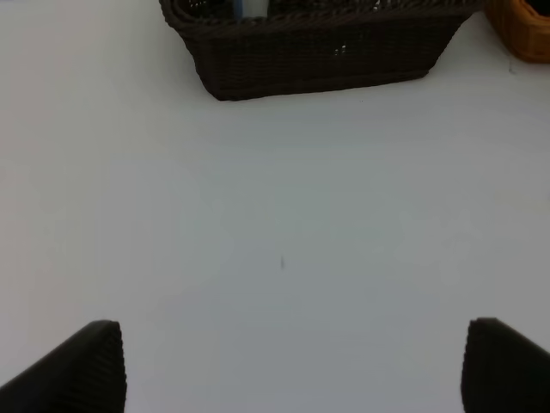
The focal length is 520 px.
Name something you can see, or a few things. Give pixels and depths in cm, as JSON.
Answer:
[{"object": "orange-tan basket", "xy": [524, 30], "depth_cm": 54.4}, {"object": "dark brown basket", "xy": [319, 52], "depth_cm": 49.0}]

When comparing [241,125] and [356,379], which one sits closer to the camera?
[356,379]

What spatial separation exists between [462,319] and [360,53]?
0.26 m

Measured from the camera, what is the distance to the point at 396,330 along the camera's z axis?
395 mm

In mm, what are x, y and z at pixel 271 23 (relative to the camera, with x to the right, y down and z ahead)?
(-7, -158, 444)

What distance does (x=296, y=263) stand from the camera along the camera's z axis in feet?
1.40

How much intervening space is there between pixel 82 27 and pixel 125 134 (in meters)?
0.18

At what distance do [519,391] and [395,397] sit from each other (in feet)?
0.95

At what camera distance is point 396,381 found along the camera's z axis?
0.37m

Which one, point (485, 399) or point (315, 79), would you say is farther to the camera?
point (315, 79)

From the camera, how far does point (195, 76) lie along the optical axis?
0.55 meters

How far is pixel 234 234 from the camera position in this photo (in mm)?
440

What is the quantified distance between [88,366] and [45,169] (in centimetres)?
41.3

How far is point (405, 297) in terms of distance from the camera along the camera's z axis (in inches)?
16.21

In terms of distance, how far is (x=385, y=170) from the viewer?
48.6 cm

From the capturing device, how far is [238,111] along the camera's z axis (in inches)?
20.61

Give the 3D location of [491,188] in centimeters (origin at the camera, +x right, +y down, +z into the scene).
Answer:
(19.4, -2.0, 47.9)

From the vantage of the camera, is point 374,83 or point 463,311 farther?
point 374,83
